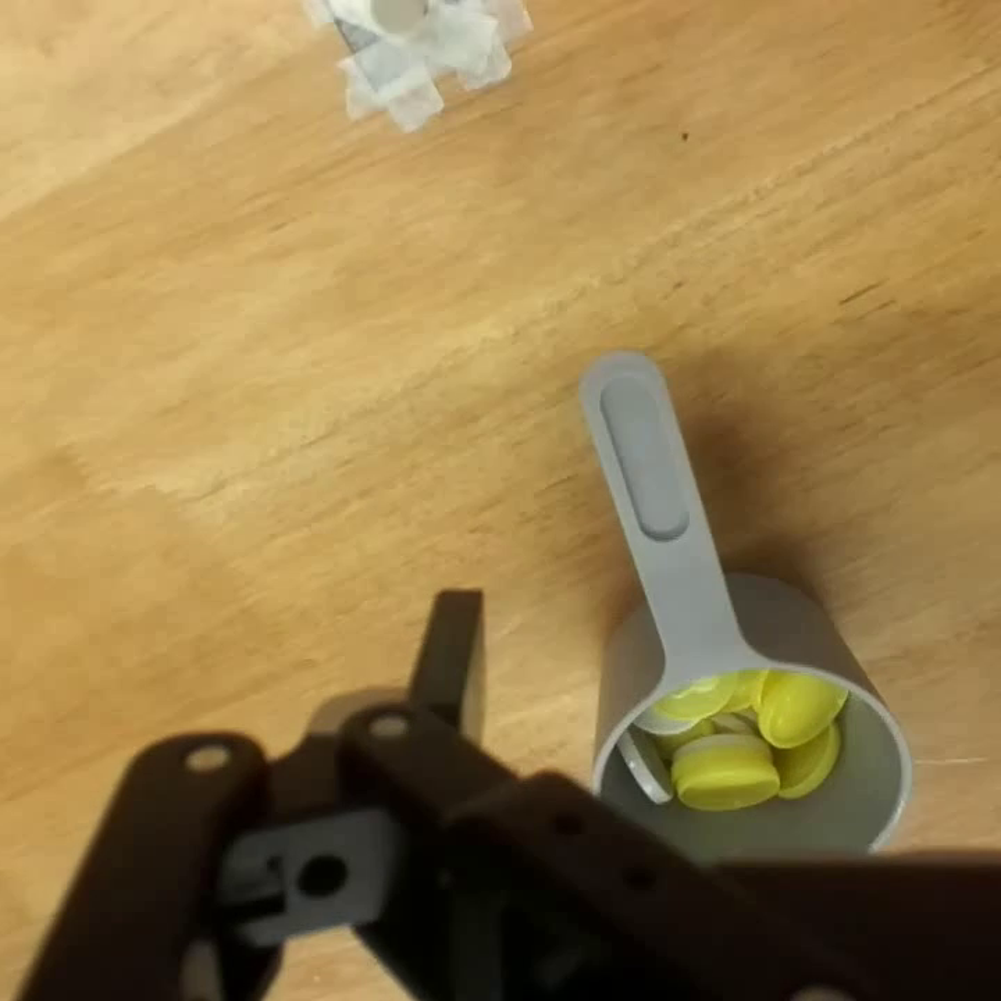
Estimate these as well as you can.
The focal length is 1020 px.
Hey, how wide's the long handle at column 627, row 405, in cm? ~1.9 cm
